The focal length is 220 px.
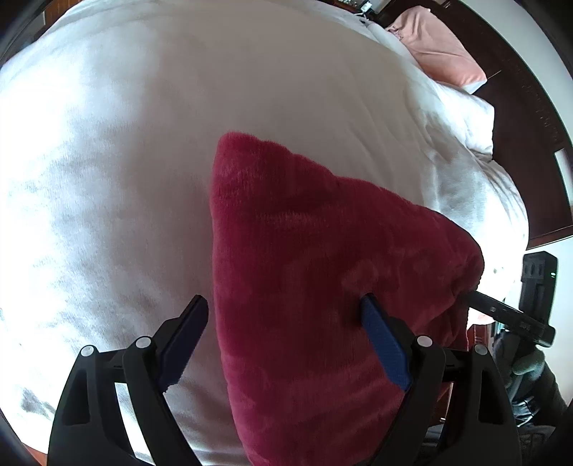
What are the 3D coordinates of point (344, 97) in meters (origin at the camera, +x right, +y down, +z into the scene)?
(0.090, -0.207, 0.271)

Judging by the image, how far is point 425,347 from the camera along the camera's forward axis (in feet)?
0.217

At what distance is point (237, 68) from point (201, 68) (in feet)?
0.146

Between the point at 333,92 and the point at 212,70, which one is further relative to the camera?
the point at 333,92

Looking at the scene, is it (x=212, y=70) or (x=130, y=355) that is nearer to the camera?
(x=130, y=355)

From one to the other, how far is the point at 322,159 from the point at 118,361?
24.4 cm

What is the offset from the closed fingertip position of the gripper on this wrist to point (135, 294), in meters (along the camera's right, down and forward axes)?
(-0.113, 0.009, 0.004)

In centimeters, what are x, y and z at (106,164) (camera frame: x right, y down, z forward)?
(-16.5, -6.7, 14.6)

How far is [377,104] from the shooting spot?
12.07 inches

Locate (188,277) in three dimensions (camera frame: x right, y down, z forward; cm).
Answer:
(-7.4, 3.1, 15.6)

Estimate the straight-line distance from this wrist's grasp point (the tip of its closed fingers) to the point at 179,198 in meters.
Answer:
0.113

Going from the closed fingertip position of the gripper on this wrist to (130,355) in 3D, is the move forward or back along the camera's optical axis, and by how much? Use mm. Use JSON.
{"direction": "back", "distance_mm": 73}

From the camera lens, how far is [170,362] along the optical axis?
0.221ft

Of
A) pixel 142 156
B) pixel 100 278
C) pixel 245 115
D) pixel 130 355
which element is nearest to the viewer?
pixel 130 355

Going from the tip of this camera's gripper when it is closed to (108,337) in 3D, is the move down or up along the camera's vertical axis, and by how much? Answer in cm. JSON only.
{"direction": "down", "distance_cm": 4.3}

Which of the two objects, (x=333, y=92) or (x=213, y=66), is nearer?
(x=213, y=66)

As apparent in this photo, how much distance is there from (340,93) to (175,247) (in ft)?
0.987

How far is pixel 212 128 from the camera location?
0.610 feet

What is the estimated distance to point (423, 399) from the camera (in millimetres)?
41

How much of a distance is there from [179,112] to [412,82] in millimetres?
574

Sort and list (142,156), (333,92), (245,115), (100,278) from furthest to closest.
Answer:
(333,92)
(245,115)
(142,156)
(100,278)

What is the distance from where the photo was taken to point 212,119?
0.188m

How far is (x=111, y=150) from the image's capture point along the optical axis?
0.149 metres

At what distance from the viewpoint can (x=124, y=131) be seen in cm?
15.6

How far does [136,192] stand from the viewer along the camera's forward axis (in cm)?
15.0

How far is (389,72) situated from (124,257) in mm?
596
